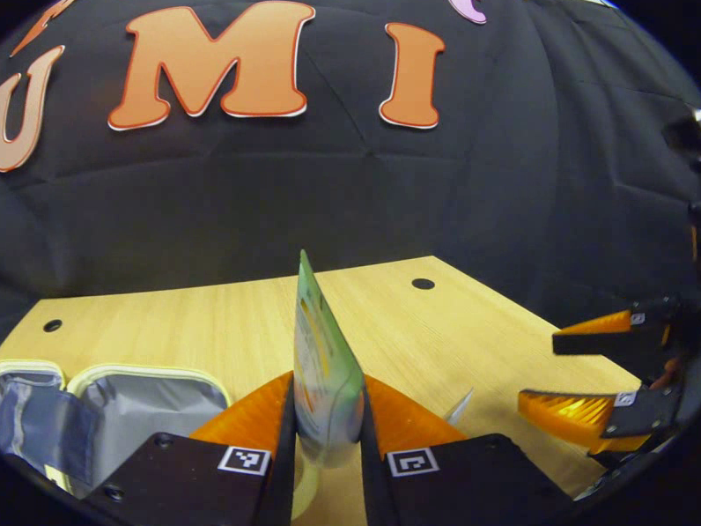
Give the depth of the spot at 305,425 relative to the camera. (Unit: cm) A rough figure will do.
10

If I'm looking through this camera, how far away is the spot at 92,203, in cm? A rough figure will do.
39

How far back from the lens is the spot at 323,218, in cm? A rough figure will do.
62

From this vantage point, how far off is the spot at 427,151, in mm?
609

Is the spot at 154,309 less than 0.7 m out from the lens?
Yes

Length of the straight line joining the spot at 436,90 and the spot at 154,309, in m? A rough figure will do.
0.86

